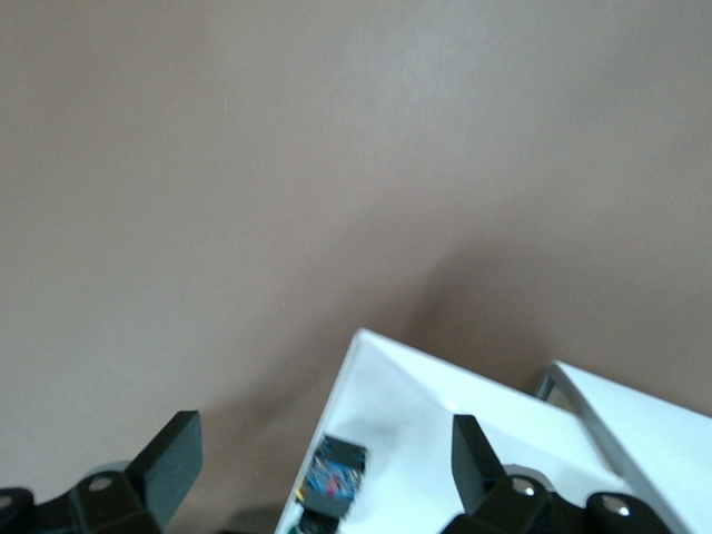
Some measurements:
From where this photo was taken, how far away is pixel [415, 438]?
0.255 metres

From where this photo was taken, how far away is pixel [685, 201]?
0.311 metres

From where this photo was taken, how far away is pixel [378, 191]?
0.335 metres

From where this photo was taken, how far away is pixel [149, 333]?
0.388 metres

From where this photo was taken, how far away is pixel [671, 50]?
0.290 metres

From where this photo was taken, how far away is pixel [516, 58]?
0.302 metres

